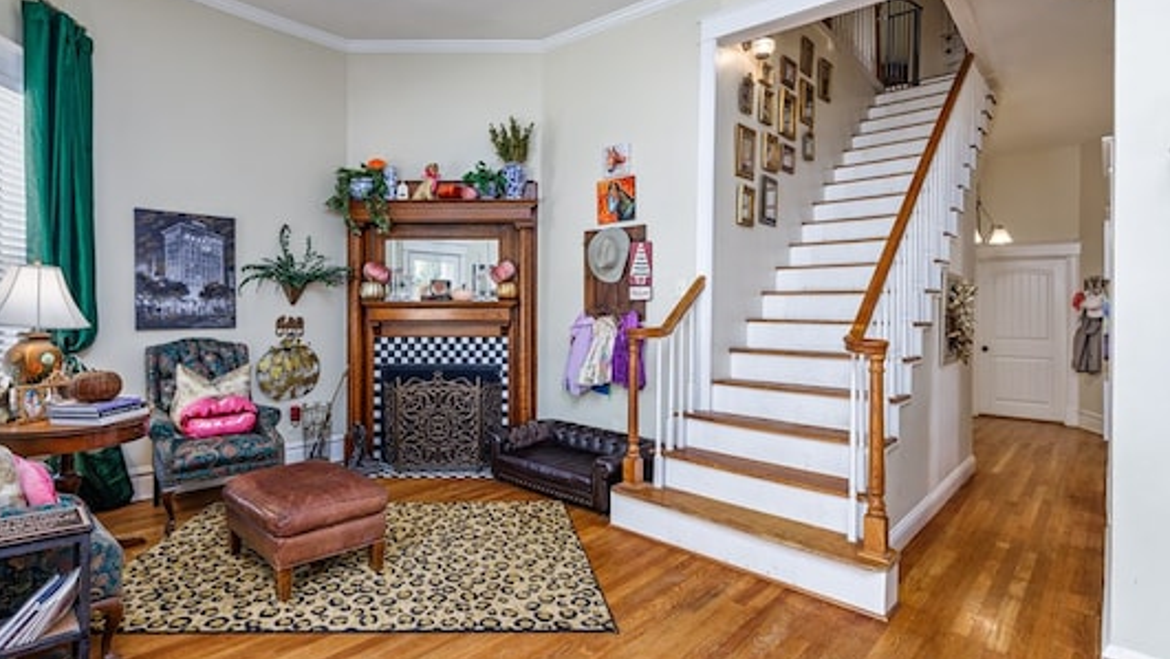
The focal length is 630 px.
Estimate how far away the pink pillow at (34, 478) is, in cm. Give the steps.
Endpoints: (31, 459), (42, 506)
True size ≈ 16.4 cm
Apparent size = √((42 − 31)² + (506 − 459)²) = 48 px
Depth = focal length × true size / apparent size = 630 × 16.4 / 48 = 215.2 cm
